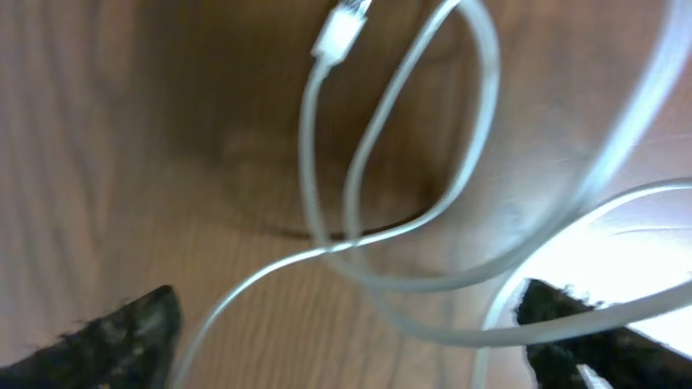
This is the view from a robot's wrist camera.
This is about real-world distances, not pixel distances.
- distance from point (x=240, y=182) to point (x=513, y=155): 10.5 centimetres.
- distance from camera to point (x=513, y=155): 12.1 centimetres.
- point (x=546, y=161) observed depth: 11.9 centimetres.
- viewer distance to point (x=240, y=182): 14.7 centimetres.
